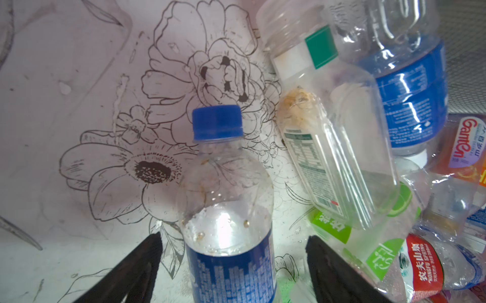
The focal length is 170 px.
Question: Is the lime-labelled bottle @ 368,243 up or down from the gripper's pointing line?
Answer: It's down.

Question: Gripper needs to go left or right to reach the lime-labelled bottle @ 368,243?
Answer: Going by the photo, right.

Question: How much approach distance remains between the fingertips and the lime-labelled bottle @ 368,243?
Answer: Roughly 2.8 cm.

